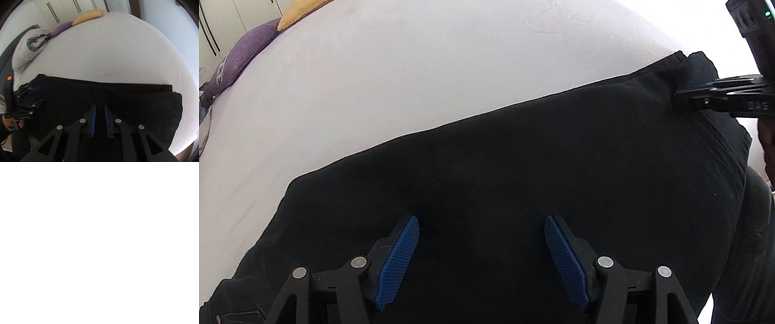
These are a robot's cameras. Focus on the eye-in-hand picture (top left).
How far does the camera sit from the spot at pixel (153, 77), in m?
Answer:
Maybe 0.156 m.
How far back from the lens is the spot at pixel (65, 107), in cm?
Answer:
Maybe 19.2 cm.
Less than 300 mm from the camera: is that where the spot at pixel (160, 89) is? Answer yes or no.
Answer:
yes
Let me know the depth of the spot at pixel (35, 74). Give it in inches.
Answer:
Maybe 15.2 in.
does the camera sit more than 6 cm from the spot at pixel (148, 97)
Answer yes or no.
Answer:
yes
